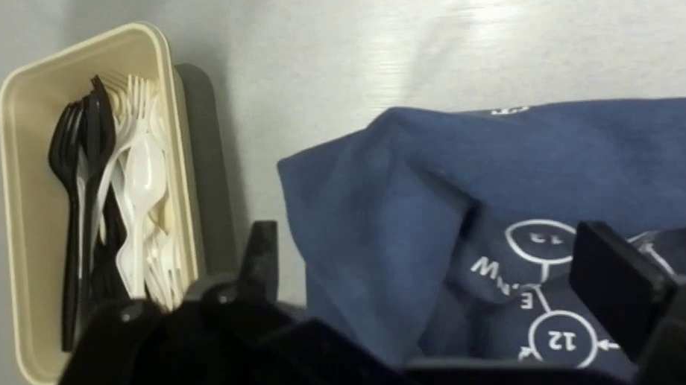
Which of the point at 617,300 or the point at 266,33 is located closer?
the point at 617,300

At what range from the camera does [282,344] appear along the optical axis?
0.093 metres

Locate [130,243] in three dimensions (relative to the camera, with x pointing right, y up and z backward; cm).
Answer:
(-14.2, -3.4, -36.2)

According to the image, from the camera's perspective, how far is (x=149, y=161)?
36.3 cm

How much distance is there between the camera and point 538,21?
0.945ft

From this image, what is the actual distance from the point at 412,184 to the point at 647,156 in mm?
80

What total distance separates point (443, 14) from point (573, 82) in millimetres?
79

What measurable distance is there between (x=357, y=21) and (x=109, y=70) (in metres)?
0.171

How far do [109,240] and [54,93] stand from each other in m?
0.116

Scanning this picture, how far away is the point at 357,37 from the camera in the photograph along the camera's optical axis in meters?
0.326

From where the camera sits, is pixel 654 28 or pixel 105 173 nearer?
pixel 654 28

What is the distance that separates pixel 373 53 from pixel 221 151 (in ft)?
0.394

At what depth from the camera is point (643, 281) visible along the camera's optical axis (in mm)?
130

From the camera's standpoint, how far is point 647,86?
0.885 ft

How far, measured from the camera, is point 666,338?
0.097m

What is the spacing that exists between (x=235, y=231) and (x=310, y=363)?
27.6cm

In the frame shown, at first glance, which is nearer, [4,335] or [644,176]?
[644,176]

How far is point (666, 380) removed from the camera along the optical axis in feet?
0.282

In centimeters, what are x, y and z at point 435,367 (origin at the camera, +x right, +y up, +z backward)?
(1.6, -3.1, -9.9)

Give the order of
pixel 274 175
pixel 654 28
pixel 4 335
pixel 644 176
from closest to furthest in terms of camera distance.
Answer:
pixel 644 176 < pixel 654 28 < pixel 274 175 < pixel 4 335

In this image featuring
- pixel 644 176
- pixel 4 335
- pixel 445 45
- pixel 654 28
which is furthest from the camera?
pixel 4 335

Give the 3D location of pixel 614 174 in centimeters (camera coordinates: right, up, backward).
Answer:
(9.3, 0.6, -19.2)

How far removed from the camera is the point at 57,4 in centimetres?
42.3
